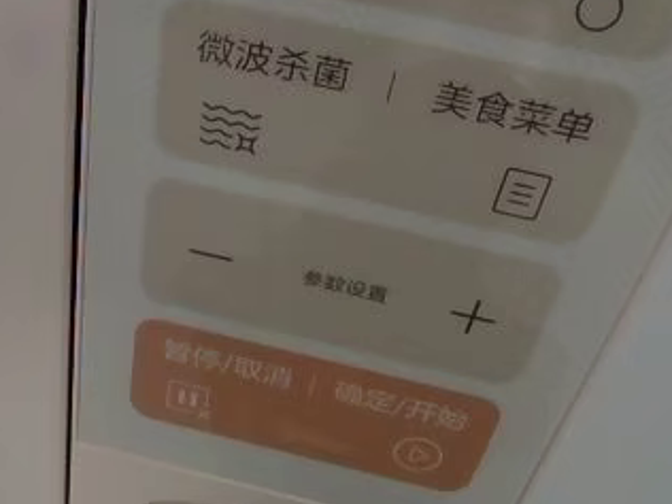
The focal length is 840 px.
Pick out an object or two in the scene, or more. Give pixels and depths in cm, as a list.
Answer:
- orange key (313, 402): 13.7 cm

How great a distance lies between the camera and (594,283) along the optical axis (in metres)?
0.118

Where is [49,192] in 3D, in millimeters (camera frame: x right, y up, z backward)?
(-42, 9, -119)

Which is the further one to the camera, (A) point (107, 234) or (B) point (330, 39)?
(A) point (107, 234)

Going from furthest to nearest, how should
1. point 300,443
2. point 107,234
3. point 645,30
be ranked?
point 300,443 > point 107,234 > point 645,30

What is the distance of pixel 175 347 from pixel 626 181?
0.232 feet

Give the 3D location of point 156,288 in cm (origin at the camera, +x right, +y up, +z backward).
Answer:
(-2.8, -0.6, -12.7)

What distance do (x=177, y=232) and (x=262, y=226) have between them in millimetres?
13

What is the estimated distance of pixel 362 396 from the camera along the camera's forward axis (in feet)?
0.442

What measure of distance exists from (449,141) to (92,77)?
0.155 ft

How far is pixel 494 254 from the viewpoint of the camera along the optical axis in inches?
4.60

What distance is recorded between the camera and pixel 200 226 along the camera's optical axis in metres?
0.119

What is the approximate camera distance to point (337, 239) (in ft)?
0.387

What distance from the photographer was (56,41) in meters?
0.106

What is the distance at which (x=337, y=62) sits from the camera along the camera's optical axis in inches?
4.06

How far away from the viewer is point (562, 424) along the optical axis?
134 millimetres

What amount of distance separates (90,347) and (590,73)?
8.7cm

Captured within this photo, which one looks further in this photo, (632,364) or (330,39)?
(632,364)
